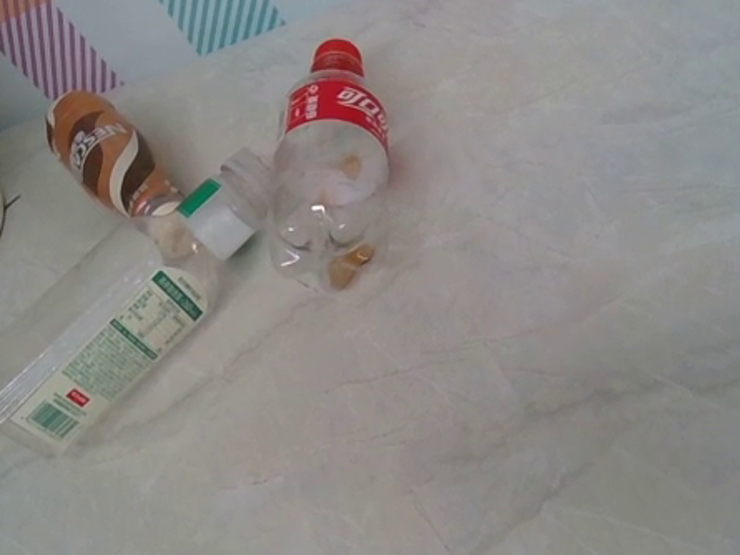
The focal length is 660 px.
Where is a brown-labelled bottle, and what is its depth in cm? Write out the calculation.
Location: (105, 150)
Edge pixels: (81, 185), (140, 133)
Apparent size = sqrt((140 - 81)^2 + (185 - 133)^2) = 79 px
True size: about 5.3 cm
Distance = focal length * true size / apparent size = 660 * 5.3 / 79 = 44.3 cm
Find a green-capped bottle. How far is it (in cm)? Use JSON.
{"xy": [115, 339], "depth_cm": 34.4}
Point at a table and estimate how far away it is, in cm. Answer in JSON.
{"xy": [596, 383], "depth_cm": 27.1}
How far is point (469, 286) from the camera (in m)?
0.319
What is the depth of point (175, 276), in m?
0.351
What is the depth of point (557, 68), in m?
0.361
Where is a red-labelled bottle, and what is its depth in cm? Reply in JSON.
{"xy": [333, 150], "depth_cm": 32.5}
